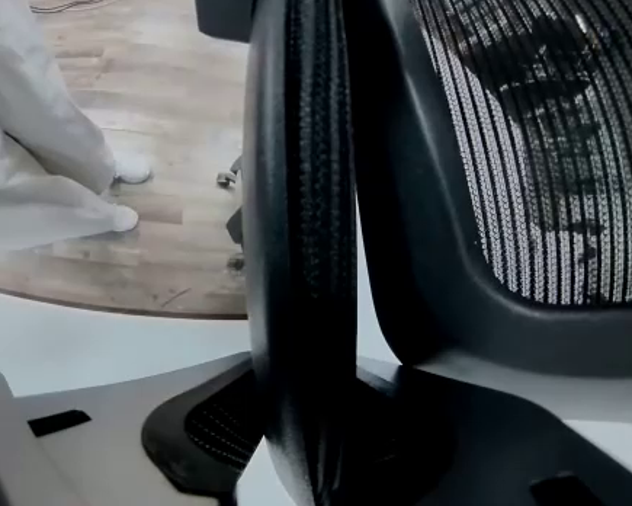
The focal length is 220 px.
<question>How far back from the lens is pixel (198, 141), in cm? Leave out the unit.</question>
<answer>80.3</answer>
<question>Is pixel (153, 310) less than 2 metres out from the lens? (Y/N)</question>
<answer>Y</answer>
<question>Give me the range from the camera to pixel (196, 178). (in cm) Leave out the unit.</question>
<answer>81.9</answer>
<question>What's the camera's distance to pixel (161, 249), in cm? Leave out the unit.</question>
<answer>77.8</answer>
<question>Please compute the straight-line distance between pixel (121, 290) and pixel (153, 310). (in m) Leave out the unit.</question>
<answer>0.159</answer>
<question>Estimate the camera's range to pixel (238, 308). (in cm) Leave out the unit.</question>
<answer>94.3</answer>
